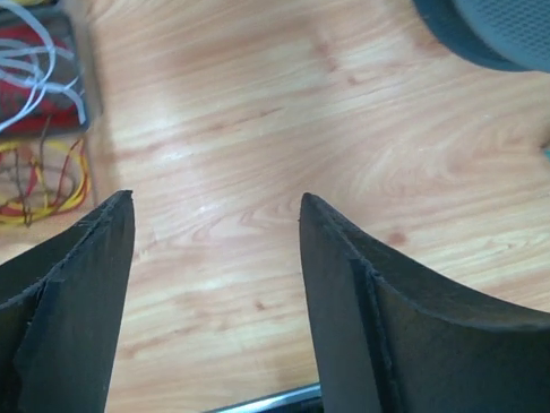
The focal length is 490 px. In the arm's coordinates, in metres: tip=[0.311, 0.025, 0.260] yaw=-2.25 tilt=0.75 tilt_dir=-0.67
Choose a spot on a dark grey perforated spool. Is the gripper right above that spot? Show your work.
Dark grey perforated spool: pixel (530, 6)
Where the gripper would land: (219, 124)
Error right in the picture ≈ 0.206 m
Error up in the picture ≈ 0.088 m
Picture right, in the arm's axes = (cos(yaw), sin(yaw)) = (cos(-2.25), sin(-2.25)) = (-0.628, -0.778)
Picture up, in the arm's axes = (-sin(yaw), cos(yaw)) = (0.778, -0.628)
Move = error right × picture right + error up × picture up = 0.206 × (-0.628, -0.778) + 0.088 × (0.778, -0.628) = (-0.061, -0.216) m
New position = tip + move = (0.311, 0.025) + (-0.061, -0.216) = (0.250, -0.191) m
Length of the move = √((-0.061)² + (-0.216)²) = 0.224 m
Lined up (within 0.02 m)? 0.224 ≥ 0.02, so no
